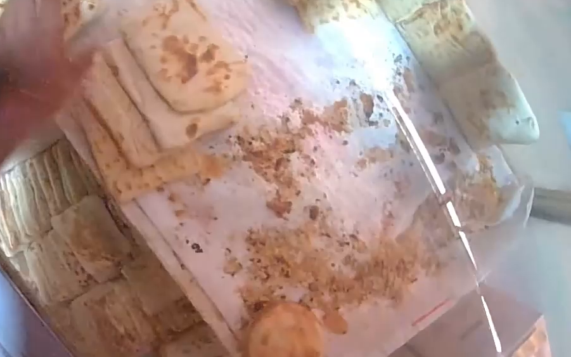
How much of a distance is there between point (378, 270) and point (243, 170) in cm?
22.8

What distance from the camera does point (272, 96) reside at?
0.501 meters

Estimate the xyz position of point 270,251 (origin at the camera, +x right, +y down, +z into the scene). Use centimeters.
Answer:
(-1.9, 9.4, 50.2)

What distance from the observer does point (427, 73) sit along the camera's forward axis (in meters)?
0.528

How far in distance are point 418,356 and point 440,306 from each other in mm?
503

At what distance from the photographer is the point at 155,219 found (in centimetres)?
45.7

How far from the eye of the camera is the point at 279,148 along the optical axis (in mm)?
500

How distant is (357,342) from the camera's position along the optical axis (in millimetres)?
486

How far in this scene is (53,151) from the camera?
659 mm

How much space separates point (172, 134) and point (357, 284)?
31.6 cm

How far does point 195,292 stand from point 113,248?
326 mm

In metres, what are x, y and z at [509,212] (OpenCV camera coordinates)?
(0.337, 0.038, 0.507)

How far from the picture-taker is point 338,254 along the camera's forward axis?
1.709 feet

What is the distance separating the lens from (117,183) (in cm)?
43.0

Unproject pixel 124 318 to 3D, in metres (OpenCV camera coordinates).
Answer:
(-0.323, 0.287, 0.713)

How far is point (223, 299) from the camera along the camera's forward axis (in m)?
0.484

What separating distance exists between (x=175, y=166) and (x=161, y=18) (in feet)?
0.586

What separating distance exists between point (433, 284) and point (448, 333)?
53.7 cm
